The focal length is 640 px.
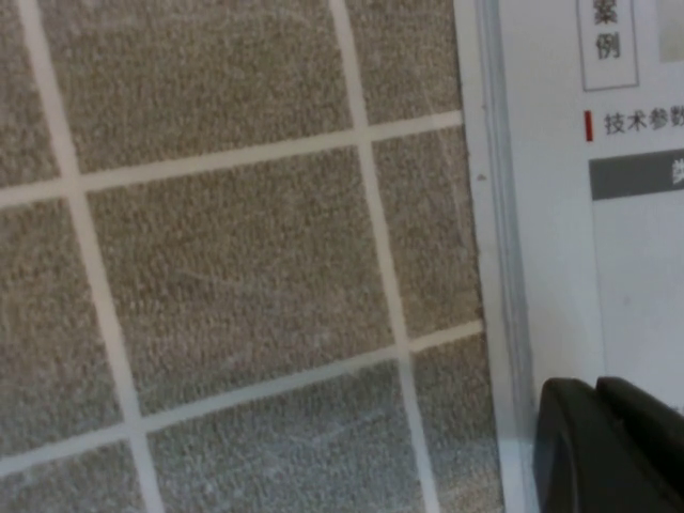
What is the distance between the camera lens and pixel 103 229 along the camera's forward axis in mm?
114

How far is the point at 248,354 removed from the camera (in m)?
0.122

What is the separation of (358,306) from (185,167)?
4.2 cm

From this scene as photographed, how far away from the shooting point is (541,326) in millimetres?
139

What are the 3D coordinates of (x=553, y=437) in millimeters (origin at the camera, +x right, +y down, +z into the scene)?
(34, 27, 103)

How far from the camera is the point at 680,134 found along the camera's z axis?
0.146 m

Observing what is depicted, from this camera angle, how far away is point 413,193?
13.0cm

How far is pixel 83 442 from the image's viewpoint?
11.6cm

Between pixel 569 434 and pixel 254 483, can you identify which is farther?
pixel 254 483

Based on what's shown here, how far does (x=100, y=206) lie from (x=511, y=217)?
0.265 ft

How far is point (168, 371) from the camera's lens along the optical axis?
4.66 inches

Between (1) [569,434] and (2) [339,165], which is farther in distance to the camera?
(2) [339,165]

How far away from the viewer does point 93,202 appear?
11.3 cm

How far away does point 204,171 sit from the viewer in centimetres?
11.6

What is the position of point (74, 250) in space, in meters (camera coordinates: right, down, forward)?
(-0.046, -0.003, 0.113)

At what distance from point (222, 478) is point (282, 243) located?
4.6 centimetres

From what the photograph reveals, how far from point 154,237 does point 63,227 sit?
0.015 metres

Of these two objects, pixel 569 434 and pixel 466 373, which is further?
pixel 466 373

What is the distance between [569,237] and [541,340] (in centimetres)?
2.3

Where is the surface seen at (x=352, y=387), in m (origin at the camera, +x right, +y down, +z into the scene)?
(0.003, 0.024, 0.129)
